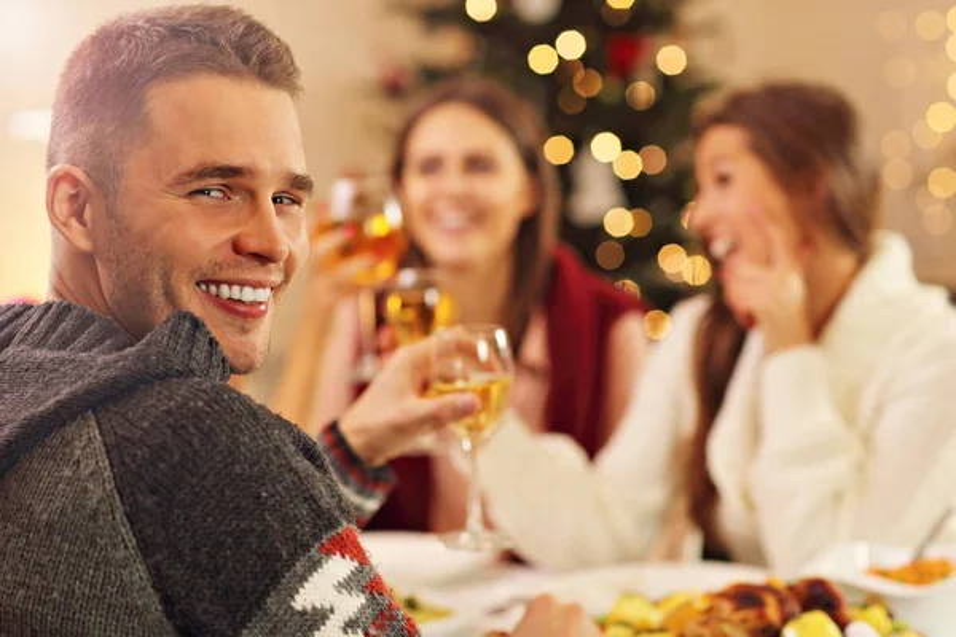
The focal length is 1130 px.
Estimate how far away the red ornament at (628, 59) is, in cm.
433.2
